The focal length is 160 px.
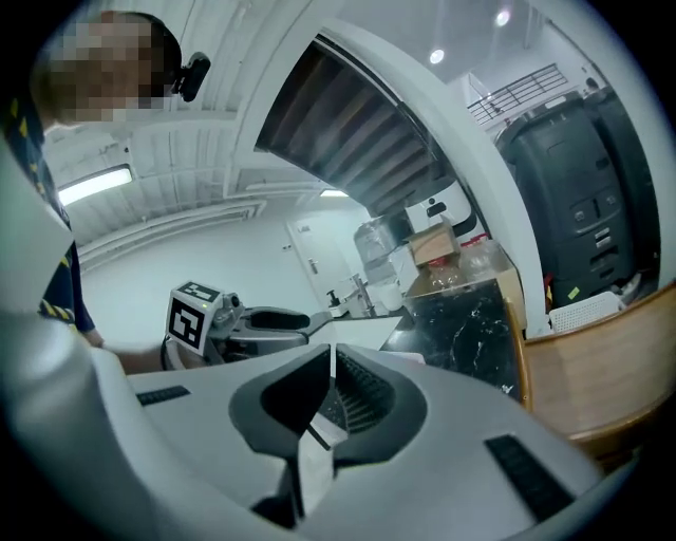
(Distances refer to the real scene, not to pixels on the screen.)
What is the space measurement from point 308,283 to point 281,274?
0.555 meters

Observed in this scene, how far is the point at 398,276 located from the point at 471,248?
573 mm

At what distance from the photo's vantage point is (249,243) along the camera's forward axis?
2.516 meters

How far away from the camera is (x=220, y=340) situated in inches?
6.28

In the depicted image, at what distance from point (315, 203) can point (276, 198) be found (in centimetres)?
102.1

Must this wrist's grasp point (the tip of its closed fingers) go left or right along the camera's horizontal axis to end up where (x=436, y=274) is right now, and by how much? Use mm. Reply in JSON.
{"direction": "right", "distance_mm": 681}

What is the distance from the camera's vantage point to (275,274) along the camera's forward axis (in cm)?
264.2

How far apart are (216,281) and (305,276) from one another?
1.540m

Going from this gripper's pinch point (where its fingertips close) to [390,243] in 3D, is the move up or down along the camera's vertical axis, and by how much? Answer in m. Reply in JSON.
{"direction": "up", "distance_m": 0.301}

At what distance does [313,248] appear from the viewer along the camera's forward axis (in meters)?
3.281

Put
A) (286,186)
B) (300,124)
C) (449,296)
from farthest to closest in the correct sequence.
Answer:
(286,186) → (300,124) → (449,296)

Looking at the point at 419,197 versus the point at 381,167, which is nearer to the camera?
the point at 419,197

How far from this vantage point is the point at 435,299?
47.2 cm

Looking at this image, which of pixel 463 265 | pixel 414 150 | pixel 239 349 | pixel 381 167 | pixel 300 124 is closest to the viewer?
pixel 239 349

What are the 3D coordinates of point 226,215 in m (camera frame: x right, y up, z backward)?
(-1.799, 0.840, -2.235)

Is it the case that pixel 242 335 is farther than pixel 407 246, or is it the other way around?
pixel 407 246

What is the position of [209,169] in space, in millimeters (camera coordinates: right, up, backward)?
(-1463, 1116, -1374)

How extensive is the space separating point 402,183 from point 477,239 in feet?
5.621

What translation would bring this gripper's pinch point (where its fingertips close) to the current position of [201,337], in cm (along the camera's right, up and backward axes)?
(-15.5, -3.2, -4.0)

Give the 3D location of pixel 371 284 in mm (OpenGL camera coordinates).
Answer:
(409, -218, -1841)

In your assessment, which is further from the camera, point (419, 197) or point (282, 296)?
point (282, 296)

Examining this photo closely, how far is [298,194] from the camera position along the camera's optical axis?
3.015 meters

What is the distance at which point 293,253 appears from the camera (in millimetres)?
2981

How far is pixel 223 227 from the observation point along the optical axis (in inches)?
90.14

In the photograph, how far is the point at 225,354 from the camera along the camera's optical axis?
0.167 m

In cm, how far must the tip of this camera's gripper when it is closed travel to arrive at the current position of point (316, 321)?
84.2

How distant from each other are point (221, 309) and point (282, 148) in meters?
2.154
